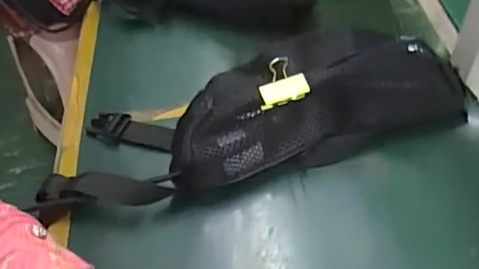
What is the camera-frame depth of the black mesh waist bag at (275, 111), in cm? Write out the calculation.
Edges: (31, 208), (456, 75)
Physical span across the view ≈ 41.1 cm
Span in the image = √((456 - 31)² + (208 - 75)²) = 445 px
Focal length ≈ 500 px
Distance = focal length · physical span / span in the image = 500 · 41.1 / 445 = 46.2 cm
